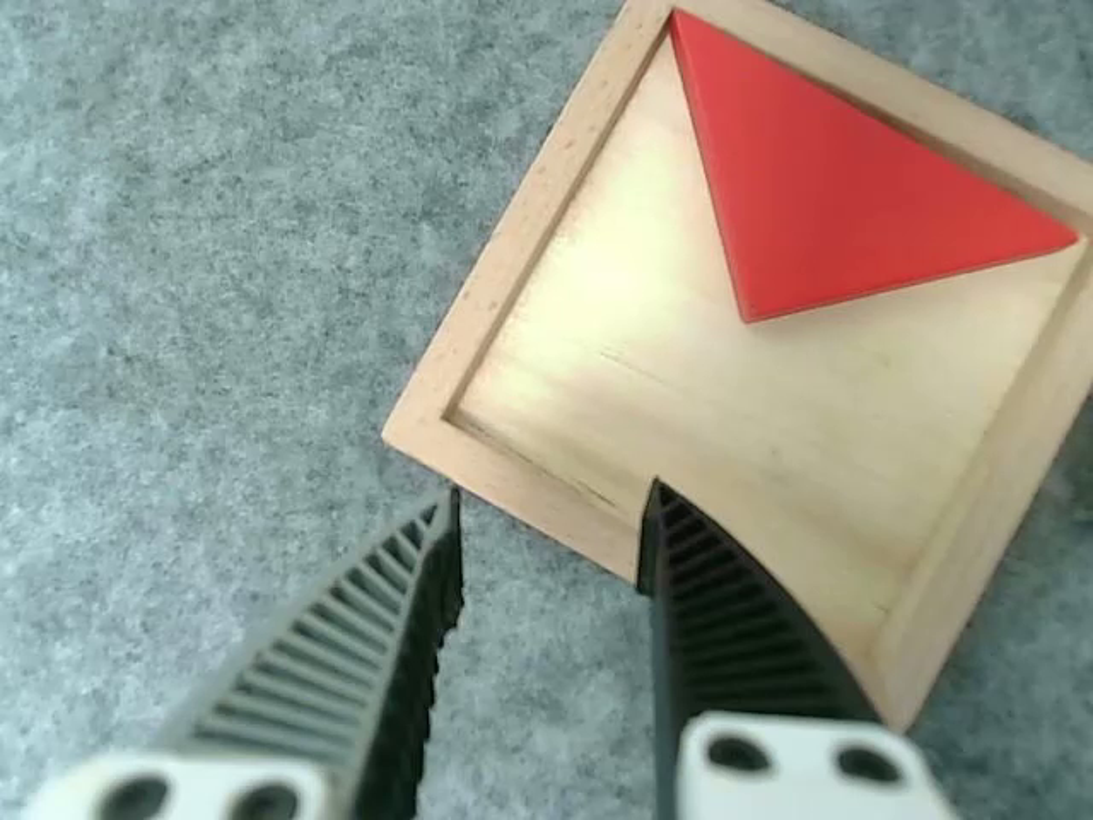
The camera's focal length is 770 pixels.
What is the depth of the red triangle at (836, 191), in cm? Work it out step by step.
Physical size ≈ 4.8 cm
Edge pixels: (766, 316), (877, 120)
Size in the image = √((877 - 766)² + (316 - 120)²) = 225 px
Distance from the camera = focal length × physical size / size in the image = 770 × 4.8 / 225 = 16.4 cm
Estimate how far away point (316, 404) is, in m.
0.17
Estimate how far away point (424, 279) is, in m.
0.17
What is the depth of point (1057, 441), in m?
0.16
